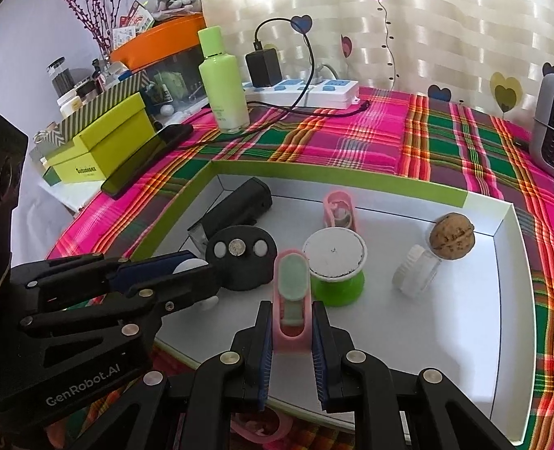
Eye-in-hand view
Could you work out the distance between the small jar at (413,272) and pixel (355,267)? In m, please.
0.034 metres
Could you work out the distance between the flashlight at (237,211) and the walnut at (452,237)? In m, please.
0.141 metres
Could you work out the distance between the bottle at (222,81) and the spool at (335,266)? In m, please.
0.274 metres
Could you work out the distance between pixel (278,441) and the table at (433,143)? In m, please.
0.301 metres
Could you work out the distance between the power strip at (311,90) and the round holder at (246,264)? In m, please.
0.291 metres
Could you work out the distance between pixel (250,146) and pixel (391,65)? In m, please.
0.311 metres
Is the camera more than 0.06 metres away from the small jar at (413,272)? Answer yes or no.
Yes
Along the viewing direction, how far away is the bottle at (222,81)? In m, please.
0.276 metres
